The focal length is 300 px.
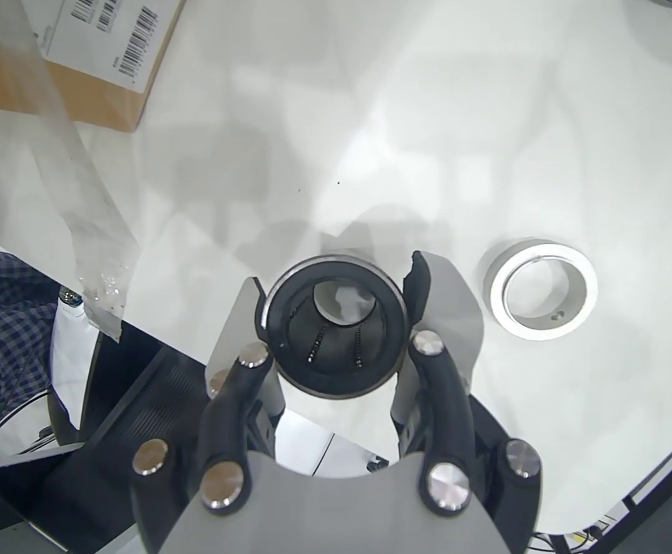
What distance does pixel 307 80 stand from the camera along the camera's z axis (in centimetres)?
14.9

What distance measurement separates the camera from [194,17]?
153mm

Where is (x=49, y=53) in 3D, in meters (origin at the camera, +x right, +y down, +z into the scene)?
(-0.120, -0.093, 0.117)

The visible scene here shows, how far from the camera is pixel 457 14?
0.415 feet

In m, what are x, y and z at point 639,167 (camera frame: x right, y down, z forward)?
(0.139, -0.051, 0.123)

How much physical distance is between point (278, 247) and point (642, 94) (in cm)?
19.2

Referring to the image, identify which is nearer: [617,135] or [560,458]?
[617,135]

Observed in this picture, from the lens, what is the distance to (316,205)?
16.3cm

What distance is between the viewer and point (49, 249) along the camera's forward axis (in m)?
0.215

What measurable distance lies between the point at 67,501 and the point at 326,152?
0.679 m

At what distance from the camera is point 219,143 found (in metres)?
0.167

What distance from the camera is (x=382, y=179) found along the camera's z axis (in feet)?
0.499

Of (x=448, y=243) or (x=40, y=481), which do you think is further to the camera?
(x=40, y=481)

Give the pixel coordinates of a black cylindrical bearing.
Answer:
(334, 330)

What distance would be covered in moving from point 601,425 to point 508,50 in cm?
20.5

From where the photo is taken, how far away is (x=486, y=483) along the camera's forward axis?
6.7 centimetres

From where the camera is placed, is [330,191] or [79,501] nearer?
[330,191]

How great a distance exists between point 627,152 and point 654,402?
0.136 metres

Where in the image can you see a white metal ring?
(543, 289)
